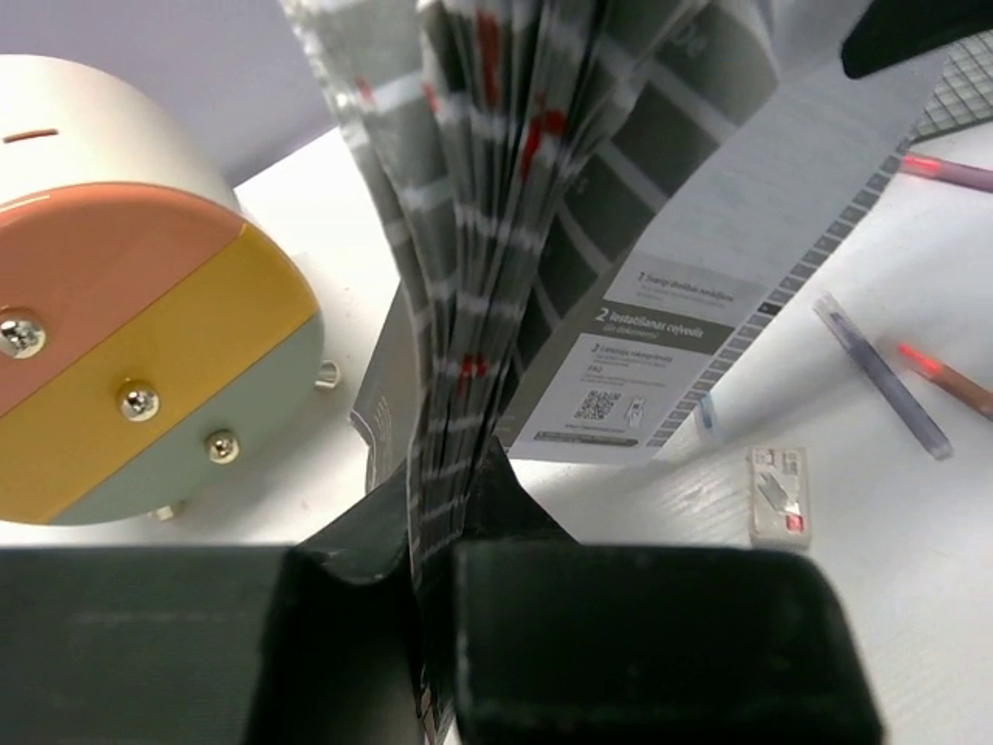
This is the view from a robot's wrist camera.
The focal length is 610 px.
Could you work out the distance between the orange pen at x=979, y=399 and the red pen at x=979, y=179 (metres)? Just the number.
0.17
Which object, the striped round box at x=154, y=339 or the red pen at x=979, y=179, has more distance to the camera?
red pen
